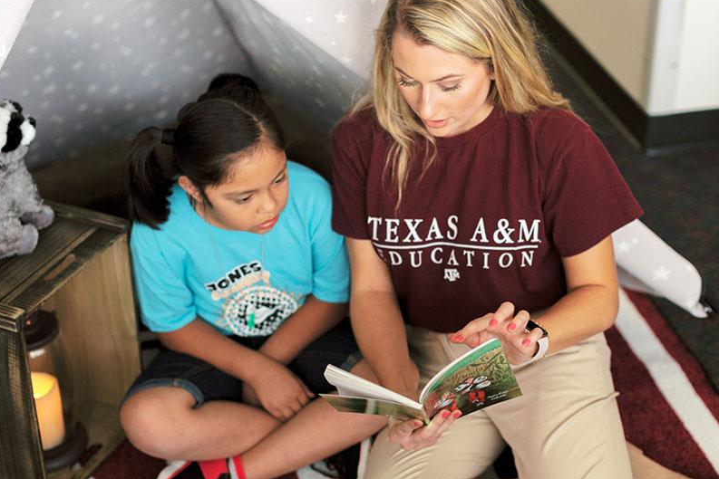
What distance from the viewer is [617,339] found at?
5.87 feet

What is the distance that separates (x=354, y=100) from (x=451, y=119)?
0.65 ft

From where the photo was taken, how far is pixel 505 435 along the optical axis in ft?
4.62

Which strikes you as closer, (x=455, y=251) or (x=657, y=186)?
(x=455, y=251)

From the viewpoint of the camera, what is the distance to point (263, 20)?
1.47 meters

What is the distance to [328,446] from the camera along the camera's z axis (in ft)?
4.97

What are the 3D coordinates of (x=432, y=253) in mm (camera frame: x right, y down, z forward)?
(100, 19, 1422)

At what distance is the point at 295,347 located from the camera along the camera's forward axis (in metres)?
1.58

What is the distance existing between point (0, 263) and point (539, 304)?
29.2 inches

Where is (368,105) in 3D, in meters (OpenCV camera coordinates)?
(0.01, -0.18, 1.39)

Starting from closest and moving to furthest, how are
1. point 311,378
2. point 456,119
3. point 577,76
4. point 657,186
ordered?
point 456,119 → point 311,378 → point 657,186 → point 577,76

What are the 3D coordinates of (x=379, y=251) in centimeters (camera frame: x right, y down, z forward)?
(3, 2, 146)

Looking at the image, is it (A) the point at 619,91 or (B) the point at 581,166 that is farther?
(A) the point at 619,91

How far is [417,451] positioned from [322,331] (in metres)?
0.29

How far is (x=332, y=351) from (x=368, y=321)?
0.14 metres

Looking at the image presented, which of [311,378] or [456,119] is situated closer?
[456,119]

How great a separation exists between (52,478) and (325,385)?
43 centimetres

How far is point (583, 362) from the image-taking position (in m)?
1.42

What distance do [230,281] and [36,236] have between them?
281mm

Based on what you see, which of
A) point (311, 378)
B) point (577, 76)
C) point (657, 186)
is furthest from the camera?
point (577, 76)

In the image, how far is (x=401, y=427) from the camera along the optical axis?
51.2 inches

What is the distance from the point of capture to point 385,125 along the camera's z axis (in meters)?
1.35

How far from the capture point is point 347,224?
4.76 feet
